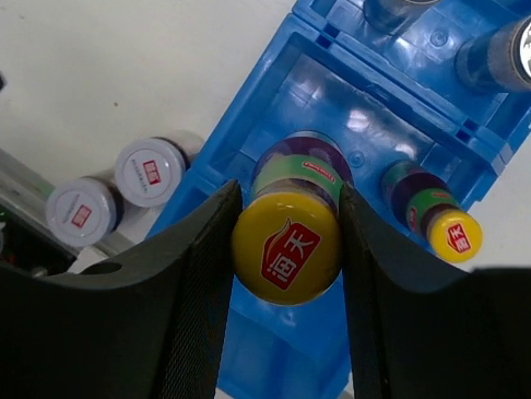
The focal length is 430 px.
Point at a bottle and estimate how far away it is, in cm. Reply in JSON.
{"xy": [419, 197], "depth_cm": 32.5}
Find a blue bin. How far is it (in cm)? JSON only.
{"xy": [387, 95], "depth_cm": 36.4}
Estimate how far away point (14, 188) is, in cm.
48.9
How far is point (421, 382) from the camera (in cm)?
5.6
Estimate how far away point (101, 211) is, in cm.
38.0
